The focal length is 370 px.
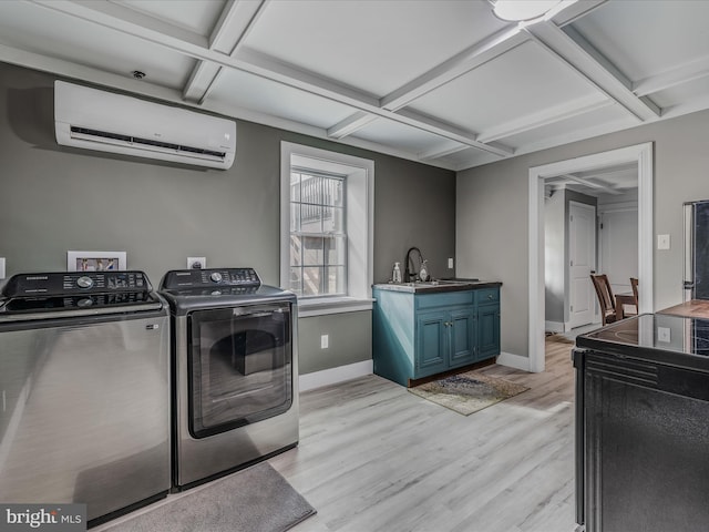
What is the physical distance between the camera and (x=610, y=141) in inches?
126

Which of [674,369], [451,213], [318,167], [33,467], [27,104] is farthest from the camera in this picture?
[451,213]

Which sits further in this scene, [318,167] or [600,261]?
[600,261]

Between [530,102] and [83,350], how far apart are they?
3.19 meters

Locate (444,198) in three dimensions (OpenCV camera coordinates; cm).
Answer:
(109, -81, 439)

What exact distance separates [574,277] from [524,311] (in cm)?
281

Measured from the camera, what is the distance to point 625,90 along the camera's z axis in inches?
94.1

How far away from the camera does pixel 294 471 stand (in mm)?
2045

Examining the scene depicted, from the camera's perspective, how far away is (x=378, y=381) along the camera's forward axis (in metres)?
3.48

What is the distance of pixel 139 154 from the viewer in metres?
2.32

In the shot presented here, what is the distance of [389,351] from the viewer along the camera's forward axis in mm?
3533

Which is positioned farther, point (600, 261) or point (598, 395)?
point (600, 261)

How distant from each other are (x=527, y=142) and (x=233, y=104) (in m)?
2.84

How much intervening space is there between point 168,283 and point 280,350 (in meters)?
0.90

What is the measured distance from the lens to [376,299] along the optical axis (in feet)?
12.1

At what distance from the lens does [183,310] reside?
188 cm

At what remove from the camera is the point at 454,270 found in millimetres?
4512

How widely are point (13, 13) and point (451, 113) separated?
269 centimetres

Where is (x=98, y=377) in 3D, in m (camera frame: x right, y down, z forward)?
(-1.14, 0.50, 1.63)

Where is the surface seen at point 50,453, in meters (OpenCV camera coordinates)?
(-1.28, 0.79, 1.53)

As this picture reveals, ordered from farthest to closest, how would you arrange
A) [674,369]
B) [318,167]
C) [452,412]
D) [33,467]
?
[318,167] → [452,412] → [33,467] → [674,369]

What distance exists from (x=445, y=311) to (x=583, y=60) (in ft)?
7.27

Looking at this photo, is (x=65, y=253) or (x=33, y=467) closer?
(x=33, y=467)
